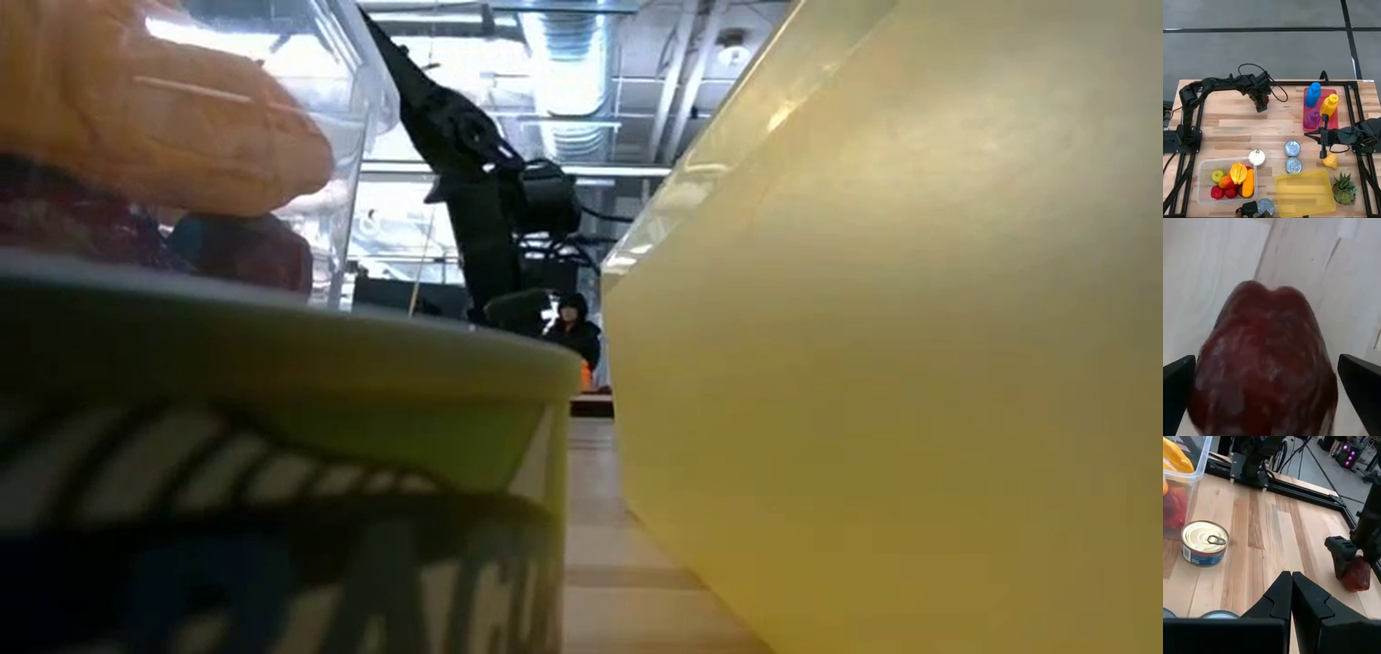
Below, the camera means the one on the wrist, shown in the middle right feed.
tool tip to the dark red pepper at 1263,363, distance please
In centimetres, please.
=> 3.9
